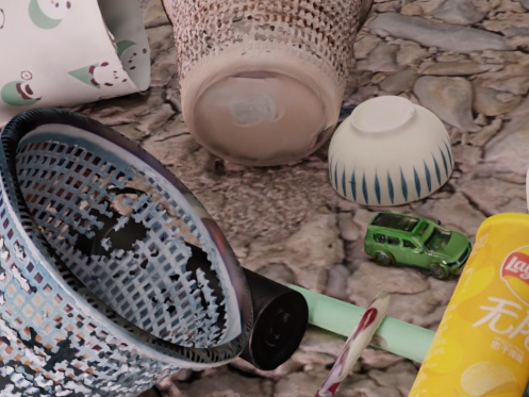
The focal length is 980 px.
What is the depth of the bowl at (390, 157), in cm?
91.1
